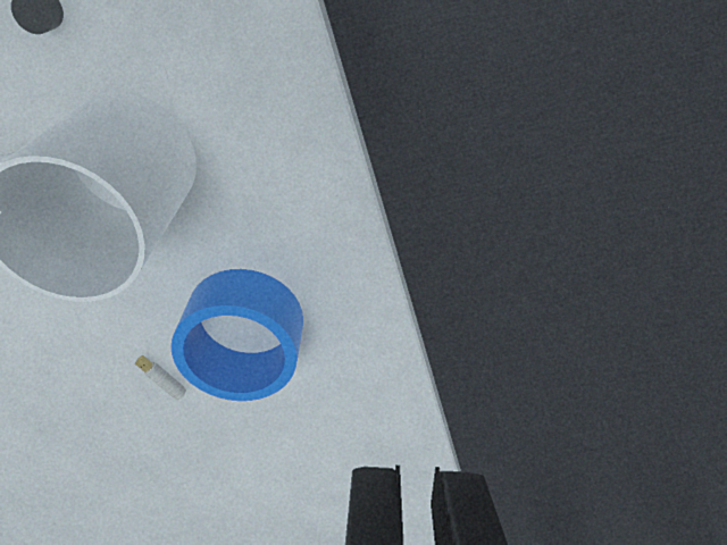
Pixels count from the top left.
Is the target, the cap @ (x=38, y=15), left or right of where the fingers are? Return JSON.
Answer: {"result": "left"}
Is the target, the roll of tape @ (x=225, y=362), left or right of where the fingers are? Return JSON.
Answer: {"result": "left"}
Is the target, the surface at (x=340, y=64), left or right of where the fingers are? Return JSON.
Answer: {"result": "left"}
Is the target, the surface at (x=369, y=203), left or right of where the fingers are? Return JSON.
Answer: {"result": "left"}
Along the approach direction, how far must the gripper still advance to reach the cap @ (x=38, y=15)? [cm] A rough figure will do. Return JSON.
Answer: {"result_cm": 30}
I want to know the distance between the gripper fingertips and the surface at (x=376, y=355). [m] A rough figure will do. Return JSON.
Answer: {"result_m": 0.41}
